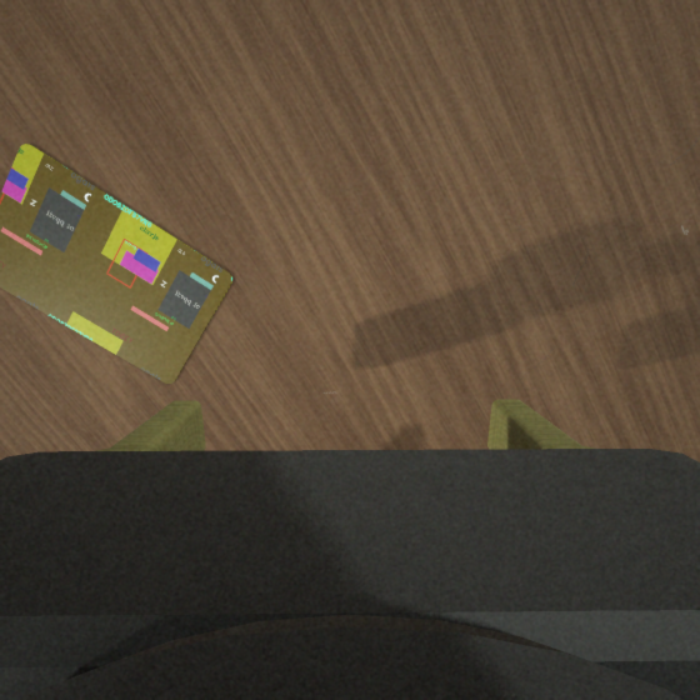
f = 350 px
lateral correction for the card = Left.
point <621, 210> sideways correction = Right by 10.4 cm.
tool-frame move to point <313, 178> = Left by 1.2 cm, up by 8.0 cm and forward by 3.8 cm.
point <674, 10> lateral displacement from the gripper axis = Right by 11.0 cm.
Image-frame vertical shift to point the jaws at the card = Up.
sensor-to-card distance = 13.6 cm.
